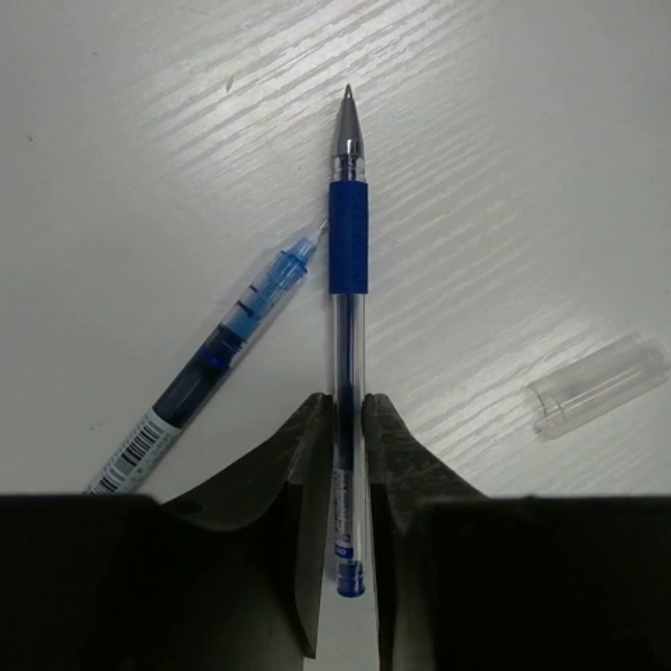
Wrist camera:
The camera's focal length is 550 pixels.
distance camera the barcode label seen at x=151, y=436
Its depth is about 13.7 centimetres.
Teleop here, how wide is the dark blue grip seen at x=347, y=210 so I can set the jaws?
About 1.0 centimetres.
What's the real length of the dark blue grip seen at x=347, y=210, longest dimension?
That's around 2.9 centimetres.
